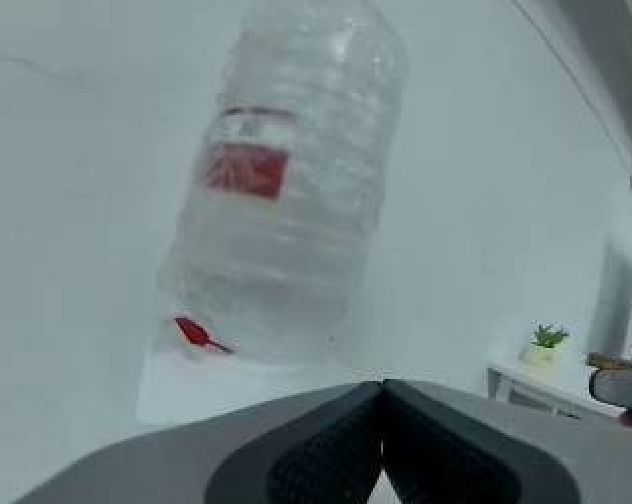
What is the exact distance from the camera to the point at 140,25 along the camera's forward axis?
443mm

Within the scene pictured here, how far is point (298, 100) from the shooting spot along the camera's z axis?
323 millimetres

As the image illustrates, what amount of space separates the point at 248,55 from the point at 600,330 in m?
2.430

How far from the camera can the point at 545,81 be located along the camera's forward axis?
95.7 cm

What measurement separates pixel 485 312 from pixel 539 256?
401 mm

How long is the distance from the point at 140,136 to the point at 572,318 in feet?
6.106

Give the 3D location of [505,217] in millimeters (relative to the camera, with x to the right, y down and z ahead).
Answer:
(627, -108, 886)

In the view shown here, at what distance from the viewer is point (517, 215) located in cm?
91.8

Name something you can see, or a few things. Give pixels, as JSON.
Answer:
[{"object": "clear bottle", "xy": [288, 179]}]

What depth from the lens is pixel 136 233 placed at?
49.9 cm

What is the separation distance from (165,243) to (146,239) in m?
0.031

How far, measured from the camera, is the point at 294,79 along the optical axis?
0.320m

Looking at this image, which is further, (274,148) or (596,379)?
(274,148)

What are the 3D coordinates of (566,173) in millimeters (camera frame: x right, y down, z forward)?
(1135, -352, 1074)

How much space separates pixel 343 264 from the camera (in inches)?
15.42

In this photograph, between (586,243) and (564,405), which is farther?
(586,243)

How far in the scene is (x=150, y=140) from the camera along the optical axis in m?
0.487
